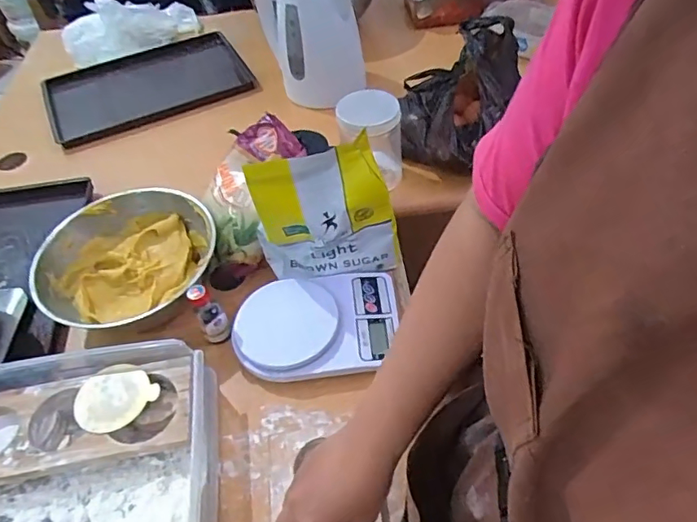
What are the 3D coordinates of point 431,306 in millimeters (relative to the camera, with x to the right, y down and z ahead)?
(69, 38, 439)

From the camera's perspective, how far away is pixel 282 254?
0.704 meters

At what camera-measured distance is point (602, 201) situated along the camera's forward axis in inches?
7.73

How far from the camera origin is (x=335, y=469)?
0.432 m

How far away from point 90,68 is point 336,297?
81.8cm

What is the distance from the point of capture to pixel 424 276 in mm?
441

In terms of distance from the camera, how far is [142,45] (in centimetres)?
120.7

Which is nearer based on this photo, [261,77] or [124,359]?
[124,359]

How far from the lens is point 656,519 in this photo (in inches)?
6.69

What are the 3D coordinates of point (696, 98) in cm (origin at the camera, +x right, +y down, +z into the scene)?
(11.9, -5.6, 17.7)

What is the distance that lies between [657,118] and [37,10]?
7.778ft

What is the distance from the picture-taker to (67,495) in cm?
57.5

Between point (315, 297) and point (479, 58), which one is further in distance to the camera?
point (479, 58)

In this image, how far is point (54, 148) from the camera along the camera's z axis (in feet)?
3.211

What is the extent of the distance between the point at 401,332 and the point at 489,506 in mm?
147

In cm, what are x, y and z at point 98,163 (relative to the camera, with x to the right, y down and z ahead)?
(-47.1, -18.4, 104.3)

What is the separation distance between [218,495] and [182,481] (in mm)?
40

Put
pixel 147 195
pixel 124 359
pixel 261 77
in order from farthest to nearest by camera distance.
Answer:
pixel 261 77 → pixel 147 195 → pixel 124 359

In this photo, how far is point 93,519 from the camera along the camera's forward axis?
0.556m

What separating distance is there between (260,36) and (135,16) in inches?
10.28

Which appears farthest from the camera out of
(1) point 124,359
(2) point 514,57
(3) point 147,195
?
(2) point 514,57

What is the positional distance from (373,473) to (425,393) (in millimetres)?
76

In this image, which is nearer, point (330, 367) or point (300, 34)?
point (330, 367)
